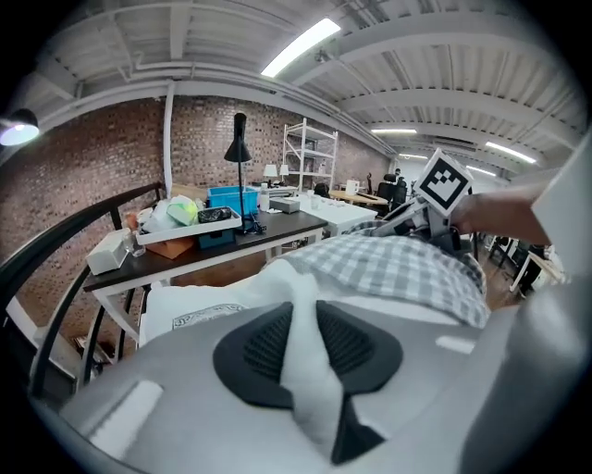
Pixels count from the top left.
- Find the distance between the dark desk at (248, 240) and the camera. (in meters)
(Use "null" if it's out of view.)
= 0.57
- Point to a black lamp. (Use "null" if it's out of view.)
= (239, 149)
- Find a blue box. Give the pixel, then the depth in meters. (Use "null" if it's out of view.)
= (230, 200), 0.77 m
